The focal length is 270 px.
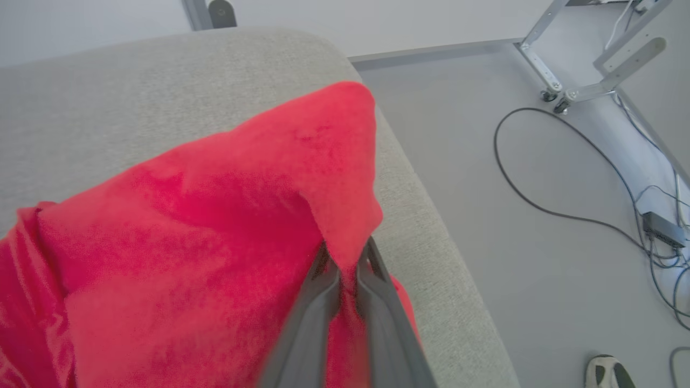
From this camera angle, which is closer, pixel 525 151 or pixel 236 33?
pixel 236 33

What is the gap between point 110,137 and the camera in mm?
214

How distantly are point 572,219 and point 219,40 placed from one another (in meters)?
0.710

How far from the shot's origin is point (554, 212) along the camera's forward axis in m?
0.548

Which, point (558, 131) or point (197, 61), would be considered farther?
point (558, 131)

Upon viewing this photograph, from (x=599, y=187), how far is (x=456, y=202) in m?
0.368

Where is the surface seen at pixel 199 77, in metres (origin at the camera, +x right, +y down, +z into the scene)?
(-0.147, -0.116, 0.265)

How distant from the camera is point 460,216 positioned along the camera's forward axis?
0.528 m

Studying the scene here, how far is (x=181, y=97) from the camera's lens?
0.810 ft

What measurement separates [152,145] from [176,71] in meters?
0.095

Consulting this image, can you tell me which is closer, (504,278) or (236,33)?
(236,33)

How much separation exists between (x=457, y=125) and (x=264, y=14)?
467 millimetres

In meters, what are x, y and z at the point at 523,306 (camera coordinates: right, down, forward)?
(0.317, 0.205, 0.465)

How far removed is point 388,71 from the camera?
685 mm

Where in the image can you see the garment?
(215, 231)

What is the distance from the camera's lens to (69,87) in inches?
9.17

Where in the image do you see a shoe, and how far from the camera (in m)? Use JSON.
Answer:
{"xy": [606, 371], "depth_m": 0.419}

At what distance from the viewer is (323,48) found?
0.328 m

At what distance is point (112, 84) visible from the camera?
242mm

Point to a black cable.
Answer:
(514, 187)
